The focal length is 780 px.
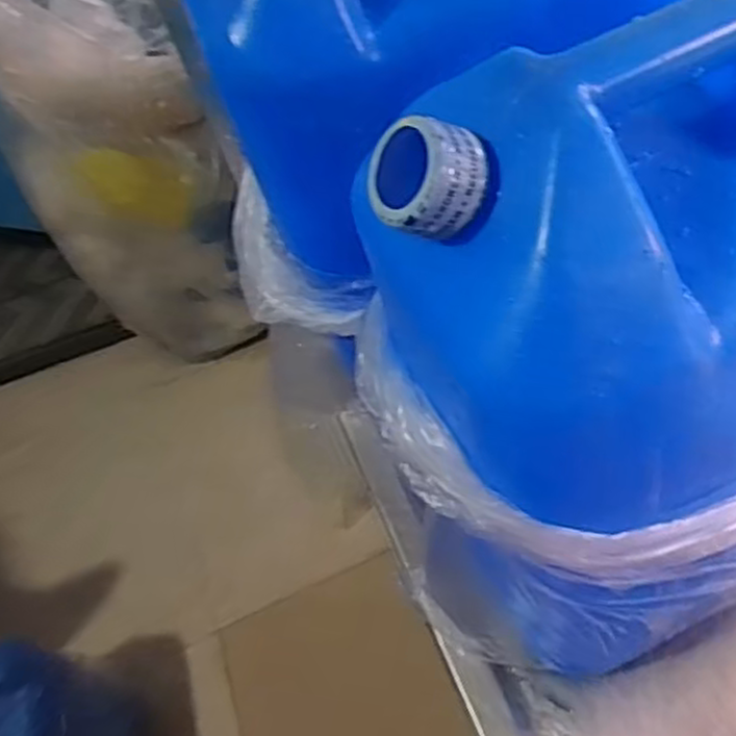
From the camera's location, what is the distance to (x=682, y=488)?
1.002ft

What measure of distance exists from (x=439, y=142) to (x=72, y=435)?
1.802m

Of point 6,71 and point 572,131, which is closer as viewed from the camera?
point 572,131

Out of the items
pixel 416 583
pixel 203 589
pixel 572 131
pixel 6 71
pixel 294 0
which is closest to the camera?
pixel 572 131

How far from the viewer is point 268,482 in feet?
5.681

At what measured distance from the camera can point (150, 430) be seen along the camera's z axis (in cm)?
185.6

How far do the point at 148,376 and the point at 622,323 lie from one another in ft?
5.743

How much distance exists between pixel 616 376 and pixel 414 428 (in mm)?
105

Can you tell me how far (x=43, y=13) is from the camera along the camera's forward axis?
1.342m

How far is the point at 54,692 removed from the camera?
1227 mm

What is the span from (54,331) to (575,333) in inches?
79.82

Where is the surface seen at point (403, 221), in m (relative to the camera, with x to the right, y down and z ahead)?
(0.012, -0.048, 0.249)

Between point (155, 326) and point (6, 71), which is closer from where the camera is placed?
point (6, 71)

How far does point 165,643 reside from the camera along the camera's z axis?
5.009 feet

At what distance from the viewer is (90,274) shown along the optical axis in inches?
65.18

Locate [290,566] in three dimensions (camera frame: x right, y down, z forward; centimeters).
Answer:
(-14.2, 39.5, 169.3)

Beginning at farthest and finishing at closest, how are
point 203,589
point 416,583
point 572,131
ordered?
point 203,589 > point 416,583 > point 572,131

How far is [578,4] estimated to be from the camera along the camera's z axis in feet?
1.342

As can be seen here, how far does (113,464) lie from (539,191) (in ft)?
5.606

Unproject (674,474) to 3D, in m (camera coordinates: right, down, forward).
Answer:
(0.120, 0.041, 0.294)

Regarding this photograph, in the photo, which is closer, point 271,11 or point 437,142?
point 437,142

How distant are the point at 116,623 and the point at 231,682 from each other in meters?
0.322

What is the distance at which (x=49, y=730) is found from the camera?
3.960ft
